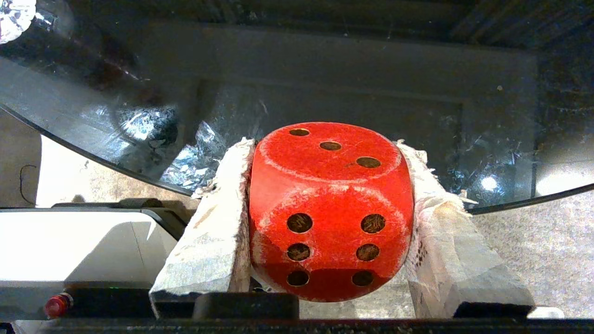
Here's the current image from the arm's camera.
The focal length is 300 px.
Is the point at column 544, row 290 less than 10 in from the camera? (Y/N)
N
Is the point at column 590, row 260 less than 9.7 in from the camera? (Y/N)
N
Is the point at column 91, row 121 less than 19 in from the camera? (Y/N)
Y
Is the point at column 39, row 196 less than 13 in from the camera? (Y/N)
N
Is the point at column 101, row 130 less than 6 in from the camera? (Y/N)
N
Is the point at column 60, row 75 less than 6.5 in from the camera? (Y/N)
N
